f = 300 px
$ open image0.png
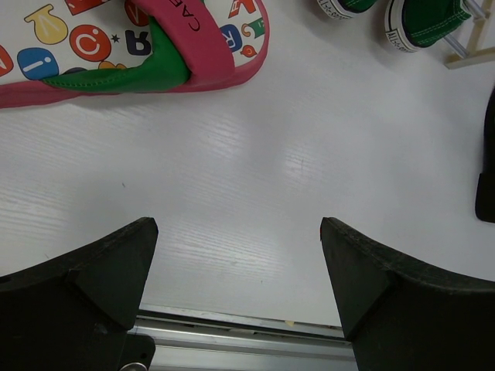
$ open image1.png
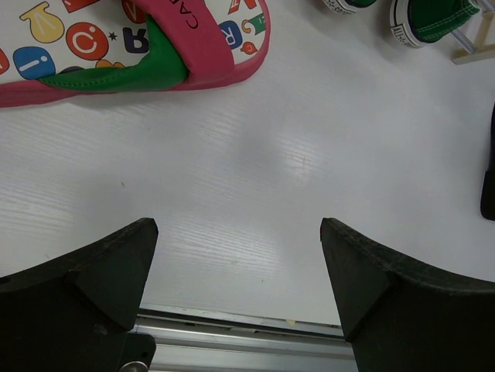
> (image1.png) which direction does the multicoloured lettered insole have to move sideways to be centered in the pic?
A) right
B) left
A)
